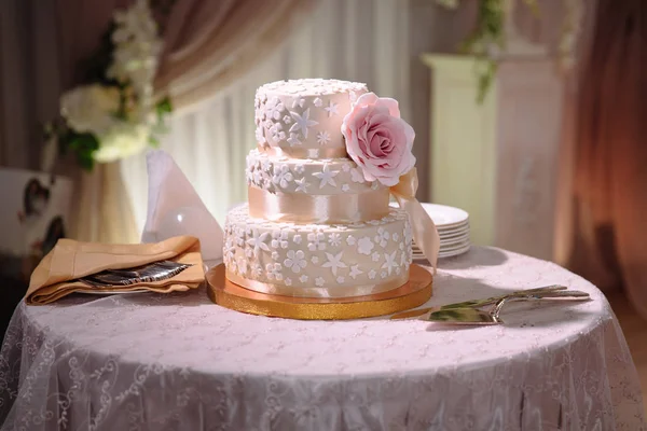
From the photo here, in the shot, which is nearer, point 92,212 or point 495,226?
point 92,212

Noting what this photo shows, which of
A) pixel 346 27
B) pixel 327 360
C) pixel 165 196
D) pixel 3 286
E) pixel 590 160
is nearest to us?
pixel 327 360

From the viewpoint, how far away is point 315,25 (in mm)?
4395

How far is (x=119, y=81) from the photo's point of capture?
12.5ft

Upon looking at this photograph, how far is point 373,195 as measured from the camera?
6.59ft

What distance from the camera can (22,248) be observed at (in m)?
3.65

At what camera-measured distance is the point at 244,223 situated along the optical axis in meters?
2.01

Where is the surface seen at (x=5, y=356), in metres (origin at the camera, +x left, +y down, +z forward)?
(0.74, 0.33, 2.06)

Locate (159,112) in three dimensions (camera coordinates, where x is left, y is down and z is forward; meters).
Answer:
(0.74, -0.46, 3.97)

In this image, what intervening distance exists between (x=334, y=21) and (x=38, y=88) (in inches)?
59.5

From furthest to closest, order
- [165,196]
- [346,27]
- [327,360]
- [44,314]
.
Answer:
[346,27], [165,196], [44,314], [327,360]

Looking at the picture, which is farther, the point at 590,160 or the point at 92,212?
the point at 590,160

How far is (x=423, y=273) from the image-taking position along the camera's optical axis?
7.18 feet

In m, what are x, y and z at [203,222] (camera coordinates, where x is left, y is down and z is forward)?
(0.33, 0.02, 2.44)

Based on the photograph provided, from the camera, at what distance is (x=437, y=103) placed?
4.75m

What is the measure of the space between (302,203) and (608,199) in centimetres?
377

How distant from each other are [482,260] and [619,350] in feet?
1.56

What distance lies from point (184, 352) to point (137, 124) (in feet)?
7.60

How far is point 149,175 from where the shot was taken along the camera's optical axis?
2.52 metres

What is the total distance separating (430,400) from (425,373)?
6cm

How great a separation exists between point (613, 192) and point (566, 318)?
3.54 metres

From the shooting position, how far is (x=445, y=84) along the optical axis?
4.71 m

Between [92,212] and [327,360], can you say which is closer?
[327,360]
